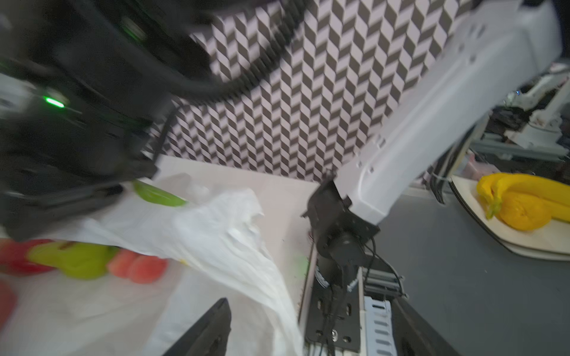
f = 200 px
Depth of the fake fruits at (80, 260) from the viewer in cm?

Maybe 26.3 cm.

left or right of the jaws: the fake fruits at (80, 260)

Easy: left.

